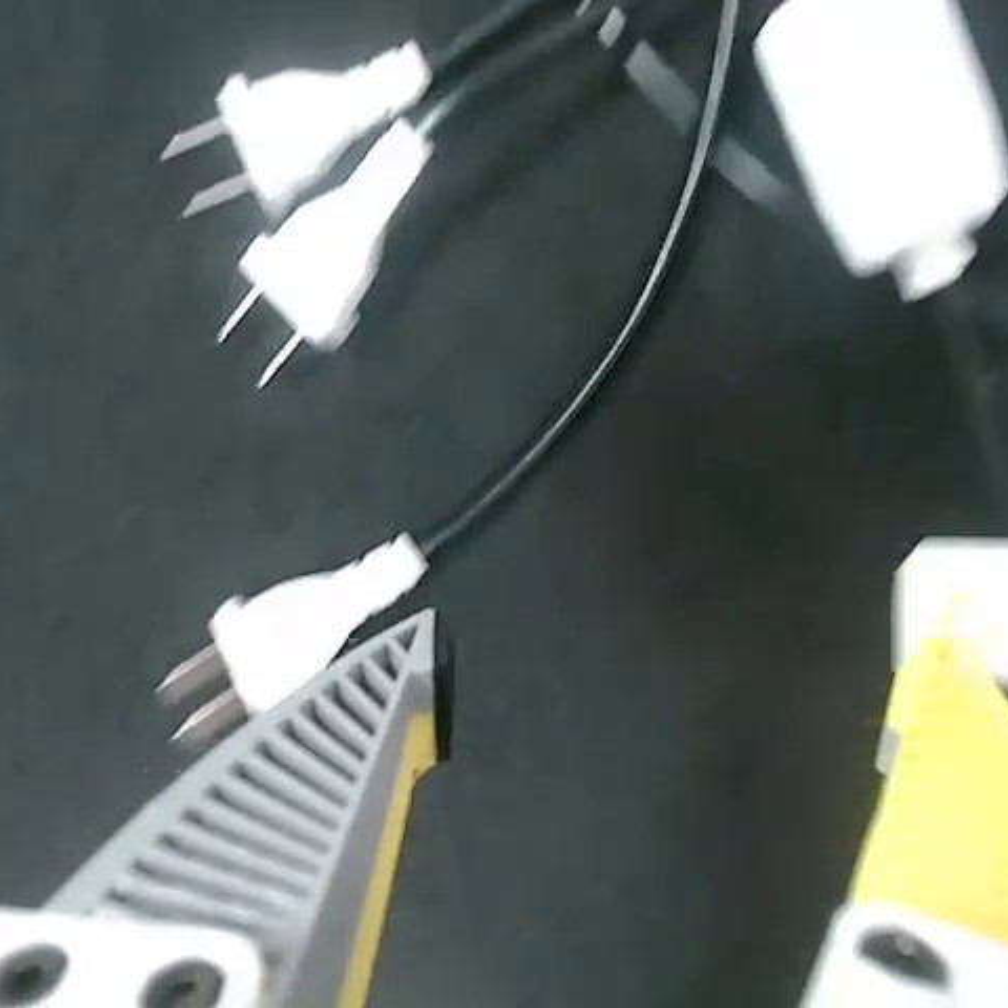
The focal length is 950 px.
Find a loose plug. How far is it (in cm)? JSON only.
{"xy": [276, 639], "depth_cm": 18.1}
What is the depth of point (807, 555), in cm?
19.0
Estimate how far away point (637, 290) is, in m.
0.193
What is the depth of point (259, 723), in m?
0.102
